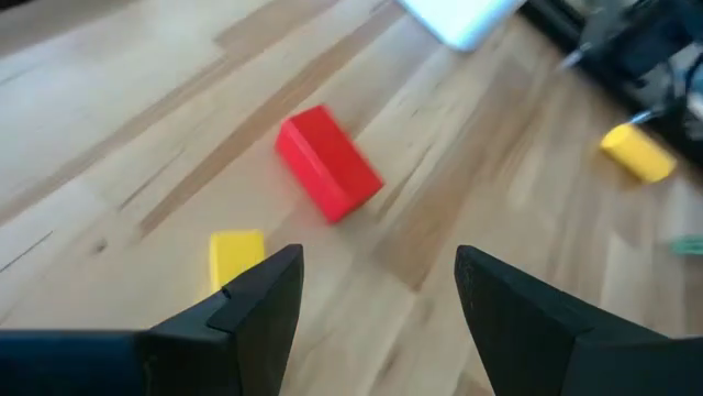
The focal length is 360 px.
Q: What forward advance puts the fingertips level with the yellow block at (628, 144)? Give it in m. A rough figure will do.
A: 0.26 m
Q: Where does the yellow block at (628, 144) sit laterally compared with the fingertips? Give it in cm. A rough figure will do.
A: 27 cm right
